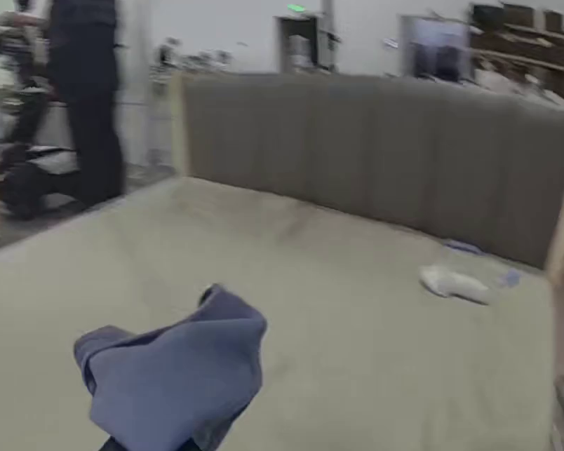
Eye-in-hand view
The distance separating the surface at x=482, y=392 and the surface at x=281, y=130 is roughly 0.80 metres.
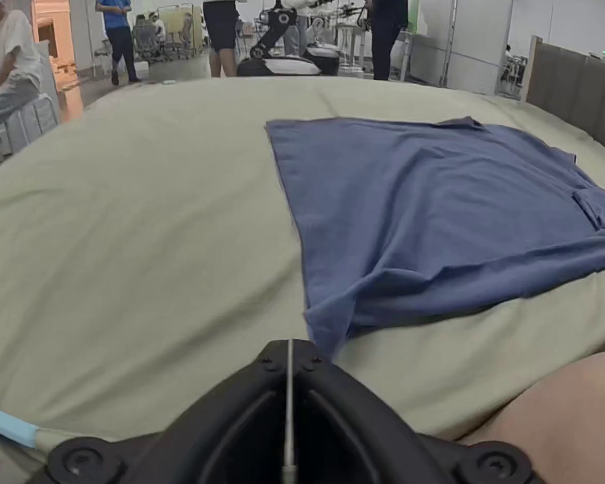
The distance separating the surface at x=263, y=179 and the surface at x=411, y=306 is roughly 0.23 metres.
